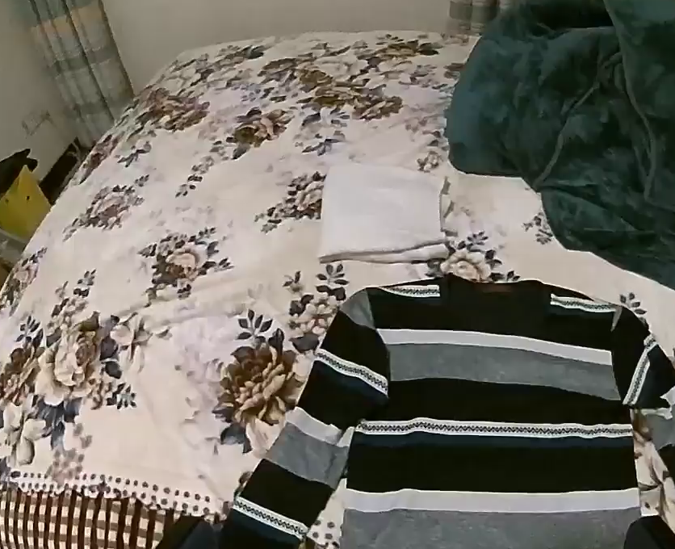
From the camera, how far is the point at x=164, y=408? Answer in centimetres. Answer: 77.8 centimetres
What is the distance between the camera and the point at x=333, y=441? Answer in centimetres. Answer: 69.5 centimetres
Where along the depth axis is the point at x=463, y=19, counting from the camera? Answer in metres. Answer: 1.605 metres
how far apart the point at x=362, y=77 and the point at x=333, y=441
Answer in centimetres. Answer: 106.3 centimetres
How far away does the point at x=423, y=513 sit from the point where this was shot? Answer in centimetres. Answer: 61.4 centimetres
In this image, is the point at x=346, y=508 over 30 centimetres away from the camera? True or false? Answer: True
